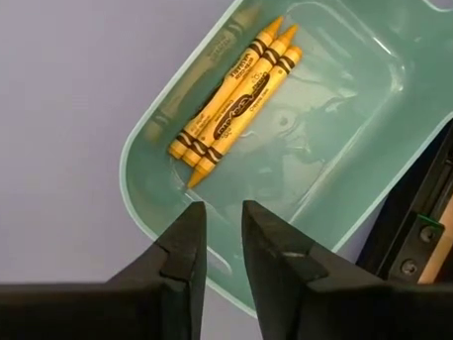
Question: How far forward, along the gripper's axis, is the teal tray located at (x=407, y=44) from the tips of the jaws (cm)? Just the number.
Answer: 7.7

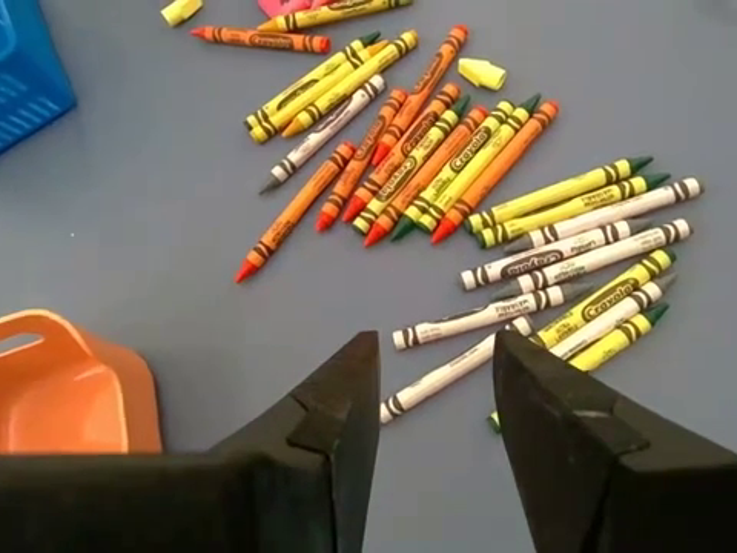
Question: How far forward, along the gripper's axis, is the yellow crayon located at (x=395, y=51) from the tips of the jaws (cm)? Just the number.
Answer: 20.2

